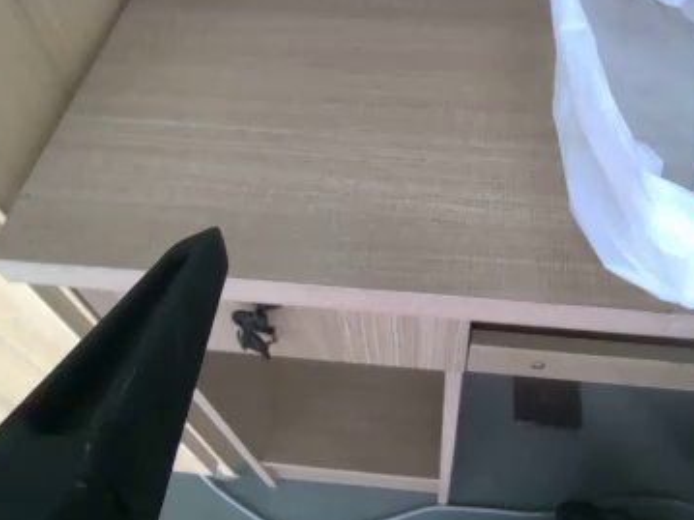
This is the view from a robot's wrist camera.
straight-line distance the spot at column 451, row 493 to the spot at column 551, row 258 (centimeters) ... 71.5
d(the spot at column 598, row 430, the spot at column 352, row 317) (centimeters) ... 75.2
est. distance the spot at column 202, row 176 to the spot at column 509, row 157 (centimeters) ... 21.9
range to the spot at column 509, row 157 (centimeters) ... 45.7
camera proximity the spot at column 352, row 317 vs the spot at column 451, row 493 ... spot at column 352, row 317
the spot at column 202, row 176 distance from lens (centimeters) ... 46.8
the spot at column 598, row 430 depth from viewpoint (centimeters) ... 104.2
